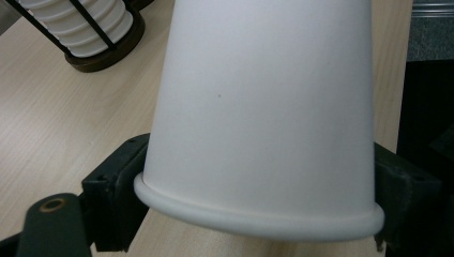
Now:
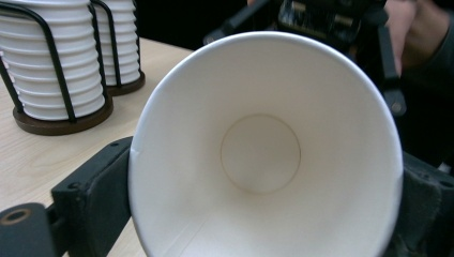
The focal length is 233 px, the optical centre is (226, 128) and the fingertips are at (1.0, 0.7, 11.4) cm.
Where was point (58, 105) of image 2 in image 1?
[92, 36]
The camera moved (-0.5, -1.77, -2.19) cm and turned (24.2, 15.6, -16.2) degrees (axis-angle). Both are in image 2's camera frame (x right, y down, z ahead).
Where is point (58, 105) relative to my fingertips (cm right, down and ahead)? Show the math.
In image 1: (92, 36)
Lens distortion: small
Corrected for the turn = (92, 36) rotated by (-24.2, -15.6, 16.2) degrees = (36, 86)
Shift in x = 36 - 58 = -22 px
Pixels from centre = 36 - 226 = -190 px
Depth = (focal length * move right - pixels from centre * move ahead) / shift = (233 * (-0.5) - (-190) * (-2.19)) / (-22) = (-116.5 - 416.1) / (-22) = -532.6 / (-22) = 24.2 cm
Right of the camera: about -17.7 cm
Down from the camera: about -2.4 cm
Offset = (right, down, depth) - fingertips = (-17.7, -2.4, 24.2) - (1.0, 0.7, 11.4) = (-18.7, -3.1, 12.8) cm
Between the fingers? no
